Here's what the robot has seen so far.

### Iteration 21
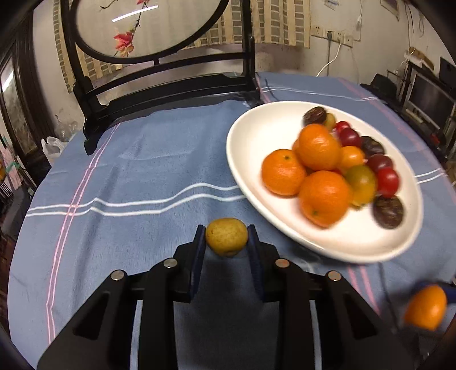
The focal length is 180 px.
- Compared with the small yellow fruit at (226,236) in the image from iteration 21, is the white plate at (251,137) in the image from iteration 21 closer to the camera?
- No

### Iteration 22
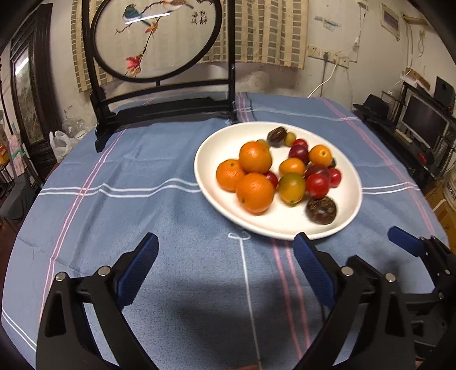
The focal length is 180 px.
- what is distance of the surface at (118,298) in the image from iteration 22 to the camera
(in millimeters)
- 56 mm
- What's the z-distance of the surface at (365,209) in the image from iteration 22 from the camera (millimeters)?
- 212 mm
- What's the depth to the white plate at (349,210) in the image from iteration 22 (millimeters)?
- 183 mm
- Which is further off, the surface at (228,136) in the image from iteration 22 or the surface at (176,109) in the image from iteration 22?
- The surface at (176,109) in the image from iteration 22
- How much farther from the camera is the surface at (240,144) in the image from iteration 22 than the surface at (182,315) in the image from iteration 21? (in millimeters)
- 208 mm
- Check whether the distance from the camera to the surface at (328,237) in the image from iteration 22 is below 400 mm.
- Yes
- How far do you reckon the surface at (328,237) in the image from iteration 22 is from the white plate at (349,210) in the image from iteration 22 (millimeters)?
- 44 mm
